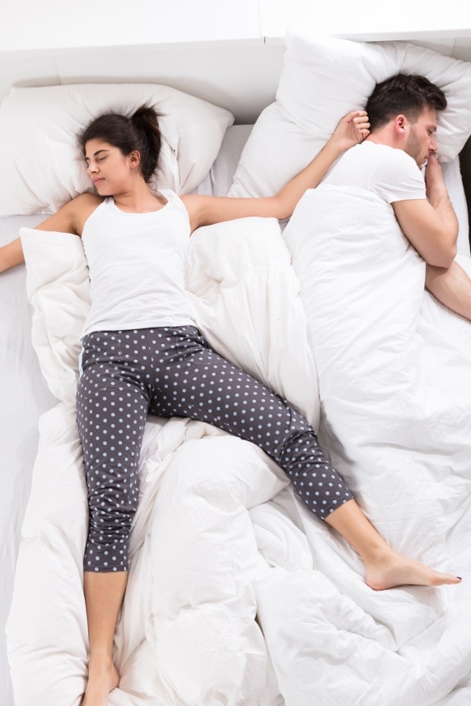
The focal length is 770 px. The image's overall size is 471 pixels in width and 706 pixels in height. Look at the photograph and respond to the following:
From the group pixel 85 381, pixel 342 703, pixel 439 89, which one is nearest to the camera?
pixel 342 703

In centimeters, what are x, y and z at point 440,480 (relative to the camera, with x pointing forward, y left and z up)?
(158, -42, -26)

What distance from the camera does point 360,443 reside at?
1.60 metres

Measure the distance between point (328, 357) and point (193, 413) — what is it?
1.05ft

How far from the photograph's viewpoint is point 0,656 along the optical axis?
5.12 ft

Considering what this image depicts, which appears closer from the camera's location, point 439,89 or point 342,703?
point 342,703

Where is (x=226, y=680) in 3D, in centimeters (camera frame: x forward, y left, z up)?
(137, 2, -59)

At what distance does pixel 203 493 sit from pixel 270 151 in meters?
0.95

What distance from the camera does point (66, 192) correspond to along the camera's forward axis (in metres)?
1.96

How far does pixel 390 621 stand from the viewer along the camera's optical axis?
1456 millimetres

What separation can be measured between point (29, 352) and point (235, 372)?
527 mm

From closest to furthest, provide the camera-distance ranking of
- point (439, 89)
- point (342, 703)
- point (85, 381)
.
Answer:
point (342, 703) < point (85, 381) < point (439, 89)

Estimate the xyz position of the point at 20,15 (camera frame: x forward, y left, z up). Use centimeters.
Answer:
(194, 54, 85)

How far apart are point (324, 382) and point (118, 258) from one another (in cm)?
56

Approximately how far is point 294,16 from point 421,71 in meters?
0.35

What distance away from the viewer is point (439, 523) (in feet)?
5.05

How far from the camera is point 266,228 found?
1842 millimetres

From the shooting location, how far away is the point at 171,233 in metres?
1.84

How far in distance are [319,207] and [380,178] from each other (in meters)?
0.16

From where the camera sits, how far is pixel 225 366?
170 cm

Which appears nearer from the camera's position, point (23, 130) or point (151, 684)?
point (151, 684)

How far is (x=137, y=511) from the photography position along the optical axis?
1594 mm
